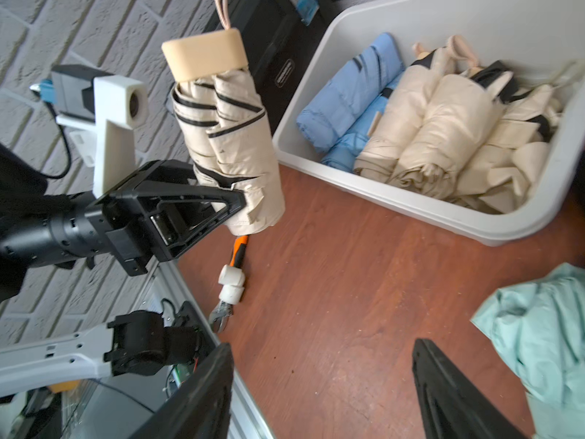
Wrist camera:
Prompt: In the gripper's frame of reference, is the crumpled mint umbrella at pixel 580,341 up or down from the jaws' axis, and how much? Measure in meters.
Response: Go 0.065 m down.

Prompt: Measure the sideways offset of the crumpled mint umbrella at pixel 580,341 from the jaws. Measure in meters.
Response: It's 0.180 m right.

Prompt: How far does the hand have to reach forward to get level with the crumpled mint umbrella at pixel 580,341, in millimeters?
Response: 58 mm in the pointing direction.

